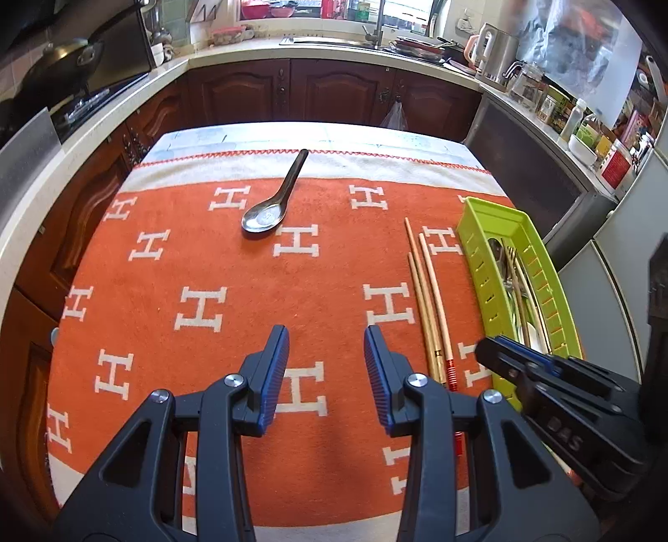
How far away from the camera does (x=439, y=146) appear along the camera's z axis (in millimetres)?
452

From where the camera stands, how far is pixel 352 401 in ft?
0.586

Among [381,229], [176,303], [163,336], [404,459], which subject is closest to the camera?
[404,459]

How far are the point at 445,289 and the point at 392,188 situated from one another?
0.161m

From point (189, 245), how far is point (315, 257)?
0.137 meters

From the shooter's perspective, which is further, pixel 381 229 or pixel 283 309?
pixel 381 229

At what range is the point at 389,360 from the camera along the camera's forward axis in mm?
92

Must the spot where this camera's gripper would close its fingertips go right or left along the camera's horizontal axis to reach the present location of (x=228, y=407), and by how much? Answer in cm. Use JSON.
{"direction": "left", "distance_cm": 2.9}

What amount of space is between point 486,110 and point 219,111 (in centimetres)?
99.3

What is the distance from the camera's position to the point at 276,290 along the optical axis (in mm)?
229

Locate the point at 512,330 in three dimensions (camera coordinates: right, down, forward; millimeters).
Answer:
(160, 58, 174)

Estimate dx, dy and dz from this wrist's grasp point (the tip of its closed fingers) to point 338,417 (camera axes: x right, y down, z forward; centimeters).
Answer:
(0.9, 8.3, 4.0)

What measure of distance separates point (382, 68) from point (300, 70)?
27.9cm

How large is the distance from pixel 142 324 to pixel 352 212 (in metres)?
0.257

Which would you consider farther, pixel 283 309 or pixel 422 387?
pixel 283 309

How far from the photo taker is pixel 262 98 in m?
0.727

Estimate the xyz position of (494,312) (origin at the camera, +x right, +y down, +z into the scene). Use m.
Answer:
(0.162, 0.048, 0.208)

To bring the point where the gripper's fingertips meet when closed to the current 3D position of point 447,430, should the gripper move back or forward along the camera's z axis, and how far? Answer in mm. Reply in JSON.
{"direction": "back", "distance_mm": 76}

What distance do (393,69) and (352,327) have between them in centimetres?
88.2

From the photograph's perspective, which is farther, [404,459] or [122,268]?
[122,268]

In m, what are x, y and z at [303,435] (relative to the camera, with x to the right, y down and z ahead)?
(-0.017, 0.128, 0.160)

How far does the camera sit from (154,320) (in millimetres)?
196

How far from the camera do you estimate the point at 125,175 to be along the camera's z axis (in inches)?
15.95

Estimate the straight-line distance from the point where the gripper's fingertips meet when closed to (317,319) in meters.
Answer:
0.088

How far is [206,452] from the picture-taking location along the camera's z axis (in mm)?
46

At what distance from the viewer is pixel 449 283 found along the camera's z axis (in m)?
0.252

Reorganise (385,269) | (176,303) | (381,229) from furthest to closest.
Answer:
(381,229) > (385,269) > (176,303)
